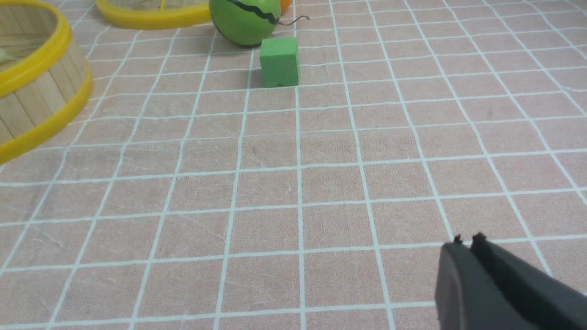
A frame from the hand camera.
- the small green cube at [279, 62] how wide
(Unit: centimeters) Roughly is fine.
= 4
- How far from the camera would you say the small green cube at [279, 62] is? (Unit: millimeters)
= 404
